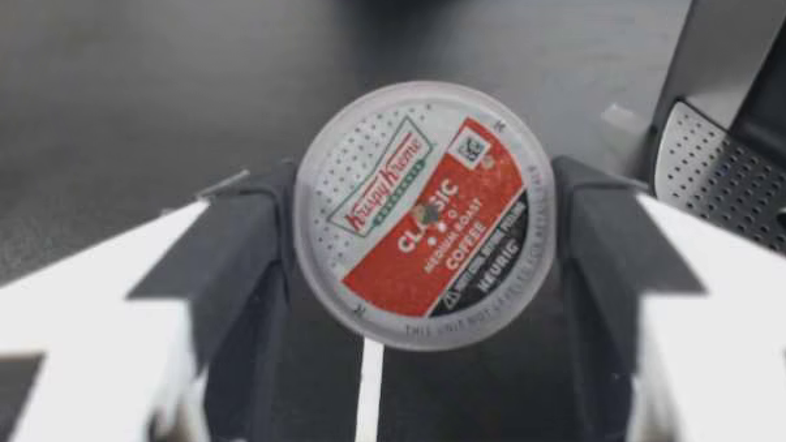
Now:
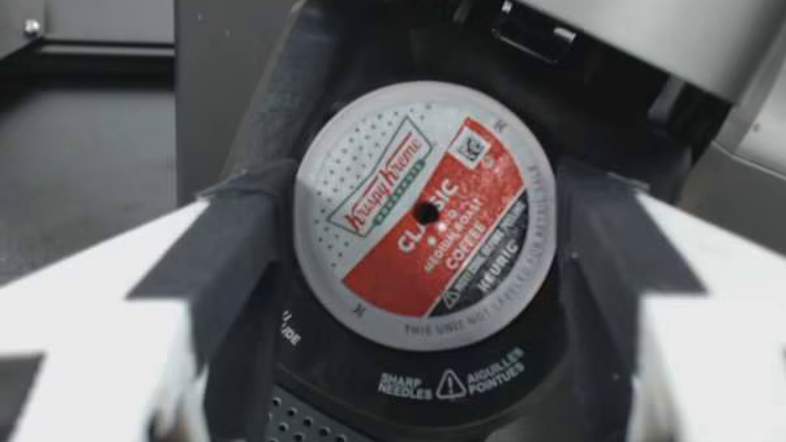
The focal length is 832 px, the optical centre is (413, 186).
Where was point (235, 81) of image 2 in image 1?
out of view
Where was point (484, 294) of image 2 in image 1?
moved
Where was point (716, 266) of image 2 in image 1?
on the gripper
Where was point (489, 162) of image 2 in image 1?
moved
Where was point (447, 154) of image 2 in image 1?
moved
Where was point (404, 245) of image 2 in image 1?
moved
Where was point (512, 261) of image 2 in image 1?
moved
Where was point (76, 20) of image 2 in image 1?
out of view
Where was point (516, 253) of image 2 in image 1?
moved
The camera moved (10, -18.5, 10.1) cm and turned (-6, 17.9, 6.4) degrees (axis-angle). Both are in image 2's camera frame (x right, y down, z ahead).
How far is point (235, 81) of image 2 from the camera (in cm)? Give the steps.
Match in image 1: out of view, so can't triangulate
Depth ≈ 28.4 cm
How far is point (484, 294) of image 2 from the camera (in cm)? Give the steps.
Match in image 1: it moved, so can't triangulate
Depth ≈ 12.4 cm
